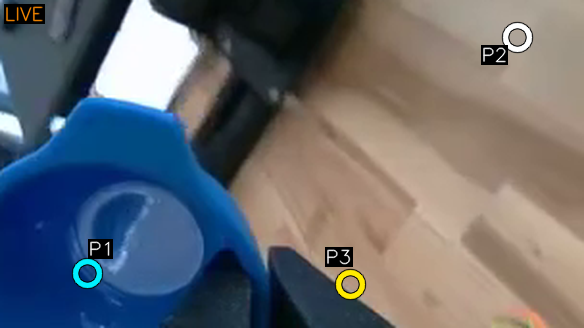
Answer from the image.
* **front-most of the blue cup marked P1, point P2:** The blue cup marked P1
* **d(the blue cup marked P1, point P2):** 0.348 m
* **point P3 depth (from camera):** 0.444 m
